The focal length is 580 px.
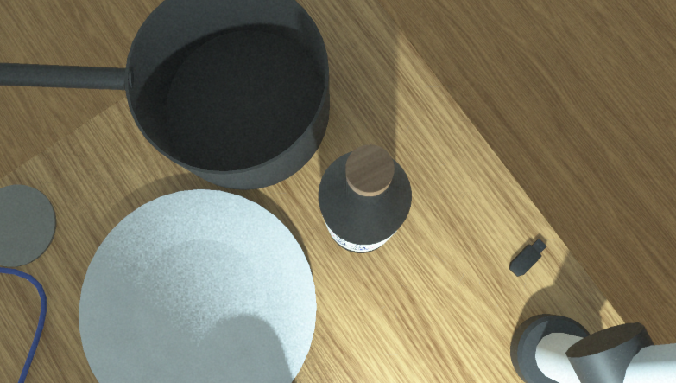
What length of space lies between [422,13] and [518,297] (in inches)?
47.72

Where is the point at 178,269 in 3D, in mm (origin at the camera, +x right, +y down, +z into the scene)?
(-178, 87, 646)

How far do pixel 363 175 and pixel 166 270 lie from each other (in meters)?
0.369

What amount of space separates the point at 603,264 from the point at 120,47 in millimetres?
1476

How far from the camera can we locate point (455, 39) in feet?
5.449

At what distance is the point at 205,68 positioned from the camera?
0.681m

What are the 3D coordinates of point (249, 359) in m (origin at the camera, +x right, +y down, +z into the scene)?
(-0.096, 0.182, 0.629)

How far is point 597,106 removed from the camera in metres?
1.623

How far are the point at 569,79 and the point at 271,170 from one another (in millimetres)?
1304

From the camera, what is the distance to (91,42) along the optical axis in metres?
1.681

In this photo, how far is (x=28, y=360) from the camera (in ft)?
2.075

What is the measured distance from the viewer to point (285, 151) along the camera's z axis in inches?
21.68

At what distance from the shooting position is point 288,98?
2.211 feet

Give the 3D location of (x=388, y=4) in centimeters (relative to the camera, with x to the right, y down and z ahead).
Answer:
(14.7, -53.9, 168.1)

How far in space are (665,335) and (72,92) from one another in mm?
1748

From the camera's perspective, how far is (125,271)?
2.106 ft

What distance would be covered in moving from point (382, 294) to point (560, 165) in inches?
44.29

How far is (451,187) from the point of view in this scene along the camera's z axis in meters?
0.659
